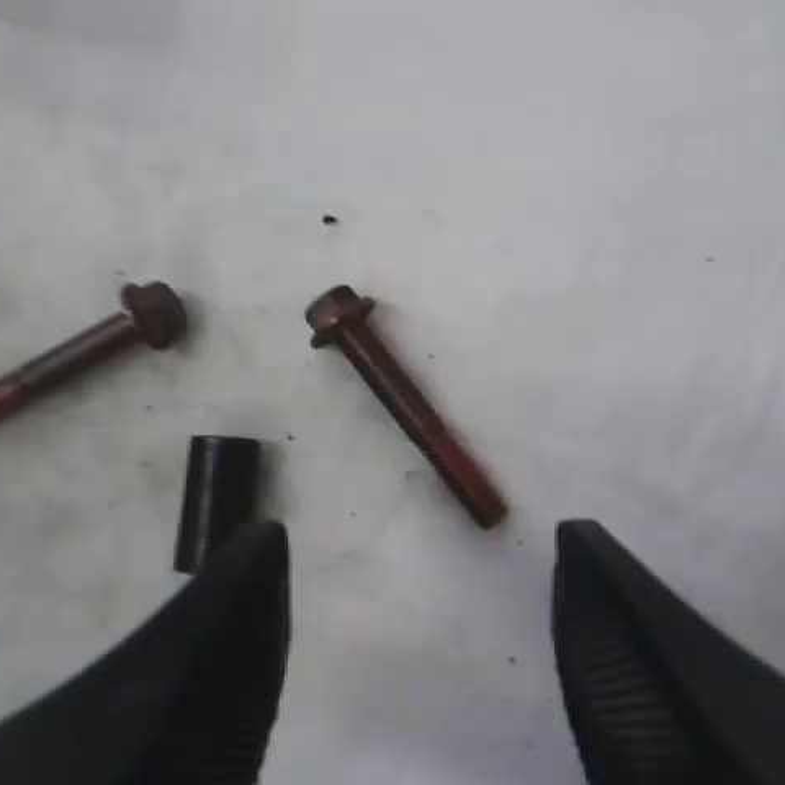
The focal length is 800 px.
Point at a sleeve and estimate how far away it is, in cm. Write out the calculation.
Position in the image: (211, 502)
Edges: (182, 501), (260, 512)
Apparent size = sqrt((260 - 182)^2 + (512 - 501)^2) = 79 px
Actual size: about 2.1 cm
Depth = focal length * actual size / apparent size = 800 * 2.1 / 79 = 21.3 cm
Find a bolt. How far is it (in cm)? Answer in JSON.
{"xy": [408, 404], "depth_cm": 20.3}
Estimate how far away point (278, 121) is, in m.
0.23
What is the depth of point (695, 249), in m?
0.21
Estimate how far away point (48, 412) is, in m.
0.22
